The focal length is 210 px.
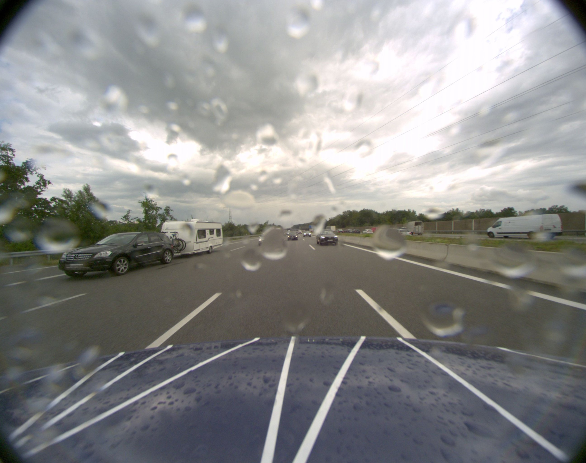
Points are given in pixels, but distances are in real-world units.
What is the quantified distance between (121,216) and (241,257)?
131 ft

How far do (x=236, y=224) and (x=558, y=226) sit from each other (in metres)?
65.9

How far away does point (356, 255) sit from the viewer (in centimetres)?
1323

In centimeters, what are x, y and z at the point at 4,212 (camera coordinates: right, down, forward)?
(-2887, -208, 2053)

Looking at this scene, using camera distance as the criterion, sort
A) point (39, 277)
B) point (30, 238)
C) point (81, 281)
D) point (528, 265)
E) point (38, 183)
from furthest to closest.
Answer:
1. point (38, 183)
2. point (30, 238)
3. point (39, 277)
4. point (81, 281)
5. point (528, 265)

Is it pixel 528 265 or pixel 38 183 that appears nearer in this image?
pixel 528 265

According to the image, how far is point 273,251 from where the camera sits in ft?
57.5

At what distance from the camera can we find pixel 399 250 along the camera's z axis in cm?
1283

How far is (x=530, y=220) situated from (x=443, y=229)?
2751 cm

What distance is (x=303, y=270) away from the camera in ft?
28.3

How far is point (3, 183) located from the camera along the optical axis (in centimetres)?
2065

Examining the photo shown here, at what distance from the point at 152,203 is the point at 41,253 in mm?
25632

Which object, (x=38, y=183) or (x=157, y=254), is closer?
(x=157, y=254)

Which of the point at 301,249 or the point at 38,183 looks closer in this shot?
the point at 301,249

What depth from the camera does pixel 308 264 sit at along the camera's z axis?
10.2 metres

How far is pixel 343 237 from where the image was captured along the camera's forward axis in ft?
92.4

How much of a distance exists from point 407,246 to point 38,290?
15.9 meters

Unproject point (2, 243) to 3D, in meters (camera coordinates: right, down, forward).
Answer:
(-21.78, 0.71, 15.35)

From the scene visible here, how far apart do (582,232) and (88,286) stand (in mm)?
42260

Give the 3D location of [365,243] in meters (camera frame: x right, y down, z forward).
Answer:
(6.61, 0.89, 19.10)

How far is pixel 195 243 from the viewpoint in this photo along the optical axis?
13.8 m

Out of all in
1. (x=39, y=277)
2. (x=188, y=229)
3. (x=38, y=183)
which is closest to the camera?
(x=39, y=277)

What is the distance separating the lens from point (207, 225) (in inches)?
618
